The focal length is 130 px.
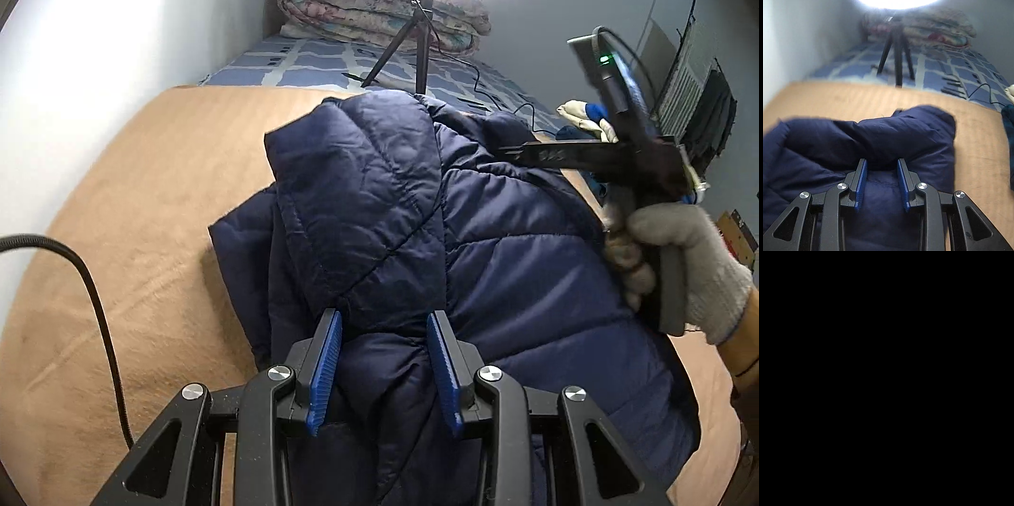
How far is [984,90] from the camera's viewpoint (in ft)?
1.113

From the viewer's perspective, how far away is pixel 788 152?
0.099m

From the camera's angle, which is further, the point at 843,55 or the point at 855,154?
the point at 843,55

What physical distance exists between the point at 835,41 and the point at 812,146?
658 millimetres

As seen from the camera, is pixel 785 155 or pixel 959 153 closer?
pixel 785 155

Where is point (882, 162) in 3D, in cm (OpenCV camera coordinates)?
(-0.6, 3.6, 12.0)

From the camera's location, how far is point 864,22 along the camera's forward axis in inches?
24.53

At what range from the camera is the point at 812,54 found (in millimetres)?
422

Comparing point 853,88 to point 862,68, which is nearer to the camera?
point 853,88

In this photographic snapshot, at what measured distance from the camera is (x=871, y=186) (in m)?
0.102

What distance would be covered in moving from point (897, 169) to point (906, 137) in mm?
33

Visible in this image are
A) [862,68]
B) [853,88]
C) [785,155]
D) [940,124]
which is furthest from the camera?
[862,68]

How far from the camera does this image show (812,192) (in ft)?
0.304

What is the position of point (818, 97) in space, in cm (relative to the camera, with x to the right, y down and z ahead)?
(-17.1, -7.0, 27.6)

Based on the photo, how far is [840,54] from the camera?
0.584 m

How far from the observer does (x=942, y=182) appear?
0.109 m

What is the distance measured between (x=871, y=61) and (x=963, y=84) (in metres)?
0.348

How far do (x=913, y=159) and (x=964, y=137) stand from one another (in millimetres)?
133

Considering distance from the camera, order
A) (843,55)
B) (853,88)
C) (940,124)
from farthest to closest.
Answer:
(843,55)
(853,88)
(940,124)

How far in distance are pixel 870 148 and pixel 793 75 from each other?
48.9cm

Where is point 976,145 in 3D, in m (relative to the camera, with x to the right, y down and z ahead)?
(0.157, 0.034, 0.183)

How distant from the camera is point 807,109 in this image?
0.814ft

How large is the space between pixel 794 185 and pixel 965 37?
0.965 m
